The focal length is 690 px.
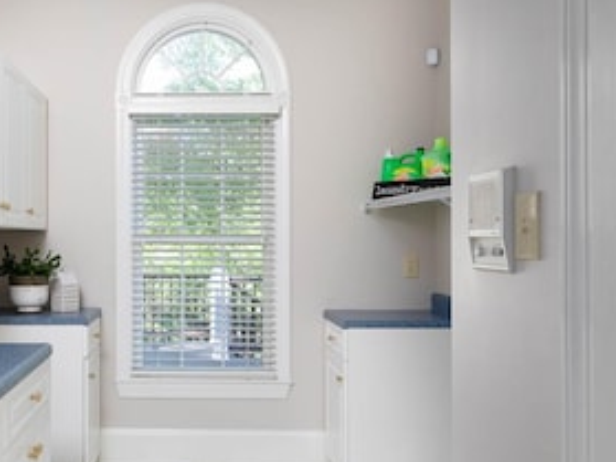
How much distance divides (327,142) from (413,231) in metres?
0.67

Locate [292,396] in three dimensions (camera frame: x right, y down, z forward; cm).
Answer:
(-10, 91, 378)

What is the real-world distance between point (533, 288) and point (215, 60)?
118 inches

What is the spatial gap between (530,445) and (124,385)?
9.42 ft

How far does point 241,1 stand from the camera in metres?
3.79

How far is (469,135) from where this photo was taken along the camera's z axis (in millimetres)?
1441

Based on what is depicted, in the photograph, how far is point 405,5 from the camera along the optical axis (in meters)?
3.94

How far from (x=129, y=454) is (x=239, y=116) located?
1.95m

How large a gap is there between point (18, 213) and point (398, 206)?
1967mm

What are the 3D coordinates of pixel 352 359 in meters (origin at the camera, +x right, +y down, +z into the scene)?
(0.19, 0.60, 3.29)

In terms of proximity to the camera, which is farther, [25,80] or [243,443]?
[243,443]

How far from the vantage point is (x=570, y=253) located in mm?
975

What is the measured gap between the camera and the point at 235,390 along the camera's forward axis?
3.73 m

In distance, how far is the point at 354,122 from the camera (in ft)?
12.7

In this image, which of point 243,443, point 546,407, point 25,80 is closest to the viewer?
point 546,407

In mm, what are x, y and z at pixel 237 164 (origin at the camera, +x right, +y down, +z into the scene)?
(-408, -368, 3815)

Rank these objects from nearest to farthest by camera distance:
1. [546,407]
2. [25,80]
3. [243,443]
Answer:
1. [546,407]
2. [25,80]
3. [243,443]

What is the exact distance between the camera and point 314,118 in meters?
3.83

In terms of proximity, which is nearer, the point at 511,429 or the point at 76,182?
the point at 511,429

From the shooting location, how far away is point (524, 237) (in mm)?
1174

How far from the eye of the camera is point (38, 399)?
7.09ft

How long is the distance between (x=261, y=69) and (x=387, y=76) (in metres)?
0.69
